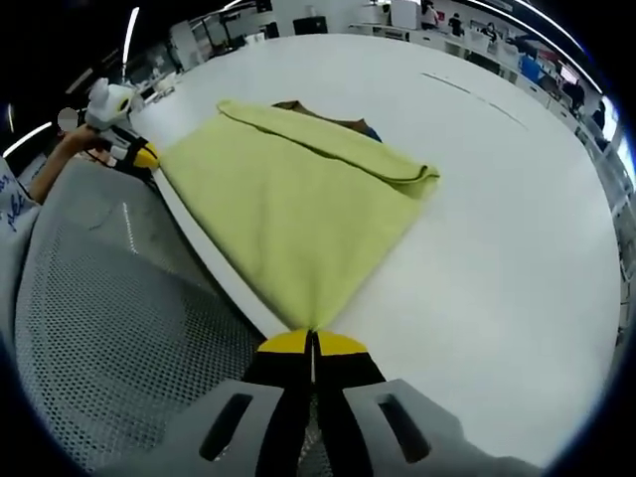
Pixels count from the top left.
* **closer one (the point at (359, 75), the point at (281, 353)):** point at (281, 353)
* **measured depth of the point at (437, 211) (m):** 0.158
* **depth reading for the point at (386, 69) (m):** 0.349
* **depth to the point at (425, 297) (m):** 0.128
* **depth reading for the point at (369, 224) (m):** 0.154
